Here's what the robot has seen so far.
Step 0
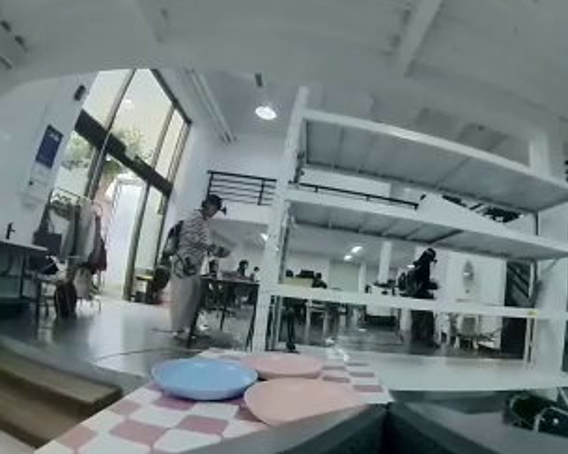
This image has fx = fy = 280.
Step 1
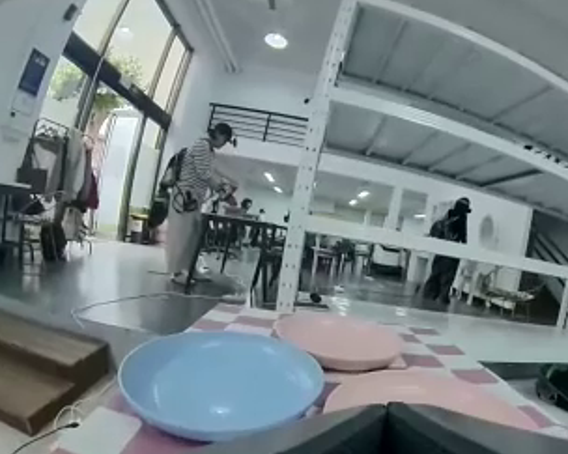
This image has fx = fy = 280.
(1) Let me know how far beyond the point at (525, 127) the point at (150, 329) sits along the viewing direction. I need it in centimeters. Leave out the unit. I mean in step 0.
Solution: 160
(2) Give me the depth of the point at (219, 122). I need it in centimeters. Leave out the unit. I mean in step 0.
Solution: 738
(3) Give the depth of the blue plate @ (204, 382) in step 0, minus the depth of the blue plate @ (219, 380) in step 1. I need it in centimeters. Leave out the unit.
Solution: 31
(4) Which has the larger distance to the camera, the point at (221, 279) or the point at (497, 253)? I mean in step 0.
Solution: point at (221, 279)
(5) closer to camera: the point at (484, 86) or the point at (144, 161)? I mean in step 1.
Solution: point at (484, 86)
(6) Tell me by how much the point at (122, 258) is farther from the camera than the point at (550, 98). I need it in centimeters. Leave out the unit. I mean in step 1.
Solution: 295
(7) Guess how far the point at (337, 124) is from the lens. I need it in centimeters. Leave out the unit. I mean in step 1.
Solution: 114
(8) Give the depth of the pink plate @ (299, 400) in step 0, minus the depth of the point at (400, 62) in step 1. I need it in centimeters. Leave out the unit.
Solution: -64
